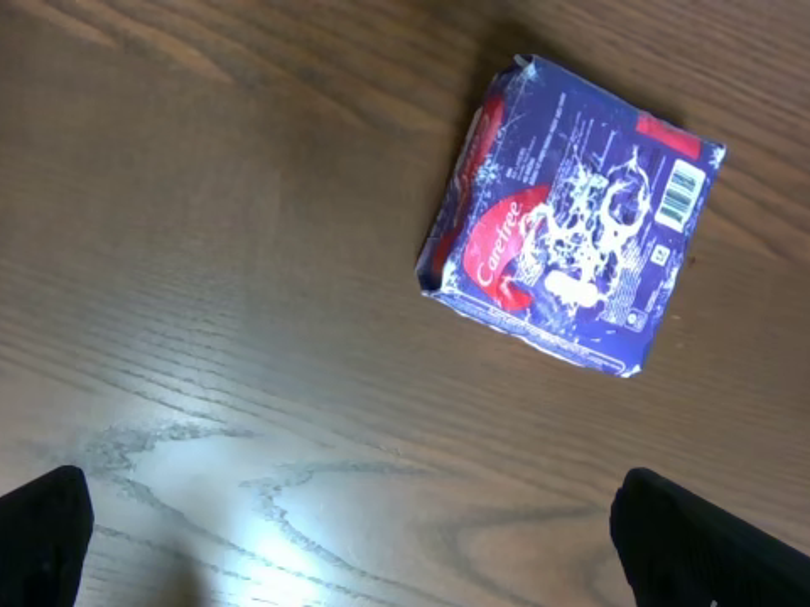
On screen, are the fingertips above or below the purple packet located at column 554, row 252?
In the frame, the fingertips are below the purple packet located at column 554, row 252.
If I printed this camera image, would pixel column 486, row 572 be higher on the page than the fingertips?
No.
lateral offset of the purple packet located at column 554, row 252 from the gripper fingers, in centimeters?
9.7 centimeters right to line up with the purple packet located at column 554, row 252.
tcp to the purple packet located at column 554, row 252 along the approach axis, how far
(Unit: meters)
Roughly 0.175 meters.
